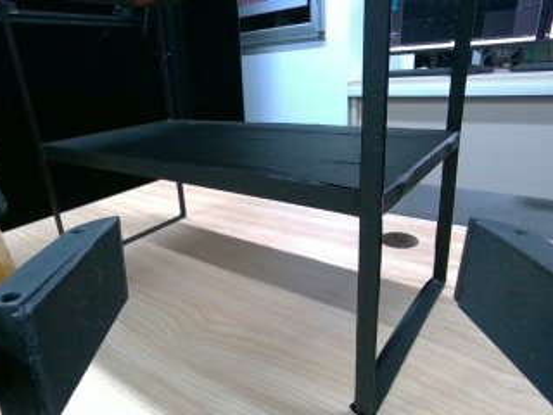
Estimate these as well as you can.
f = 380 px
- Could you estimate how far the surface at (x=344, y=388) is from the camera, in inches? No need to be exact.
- 7 in
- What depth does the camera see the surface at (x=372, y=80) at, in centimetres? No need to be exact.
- 12 cm
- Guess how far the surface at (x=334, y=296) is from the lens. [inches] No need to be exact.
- 10 in
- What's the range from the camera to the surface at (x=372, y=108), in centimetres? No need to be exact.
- 12 cm
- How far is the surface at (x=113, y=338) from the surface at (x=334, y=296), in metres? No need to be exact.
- 0.14 m
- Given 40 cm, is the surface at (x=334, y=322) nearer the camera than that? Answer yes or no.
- Yes
